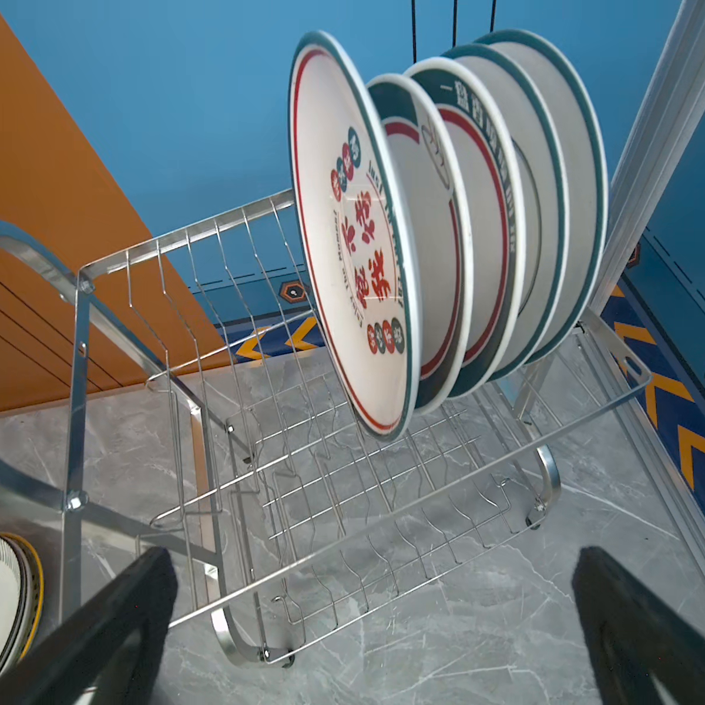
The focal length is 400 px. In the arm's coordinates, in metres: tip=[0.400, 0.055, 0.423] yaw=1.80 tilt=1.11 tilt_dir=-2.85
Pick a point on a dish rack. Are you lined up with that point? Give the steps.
Dish rack: pixel (312, 522)
Where the gripper would land if it went straight down: (428, 640)
Error right in the picture ≈ -0.137 m
Error up in the picture ≈ 0.112 m
Picture right, in the arm's axes = (cos(yaw), sin(yaw)) = (cos(1.80), sin(1.80)) = (-0.227, 0.974)
Picture up, in the arm's axes = (-sin(yaw), cos(yaw)) = (-0.974, -0.227)
Move = error right · picture right + error up · picture up = -0.137 · (-0.227, 0.974) + 0.112 · (-0.974, -0.227) = (-0.078, -0.159) m
Target = tip + move = (0.400, 0.055) + (-0.078, -0.159) = (0.322, -0.104) m
Distance to move = √((-0.078)² + (-0.159)²) = 0.177 m
Lined up (within 0.02 m)? 0.177 ≥ 0.02, so no
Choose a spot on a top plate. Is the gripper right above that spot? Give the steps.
Top plate: pixel (536, 54)
Where the gripper would land if it went straight down: (428, 640)
Error right in the picture ≈ 0.070 m
Error up in the picture ≈ 0.185 m
Picture right, in the arm's axes = (cos(yaw), sin(yaw)) = (cos(1.80), sin(1.80)) = (-0.227, 0.974)
Picture up, in the arm's axes = (-sin(yaw), cos(yaw)) = (-0.974, -0.227)
Move = error right · picture right + error up · picture up = 0.070 · (-0.227, 0.974) + 0.185 · (-0.974, -0.227) = (-0.196, 0.026) m
Target = tip + move = (0.400, 0.055) + (-0.196, 0.026) = (0.204, 0.081) m
Distance to move = √((-0.196)² + 0.026²) = 0.198 m
Lined up (within 0.02 m)? 0.198 ≥ 0.02, so no
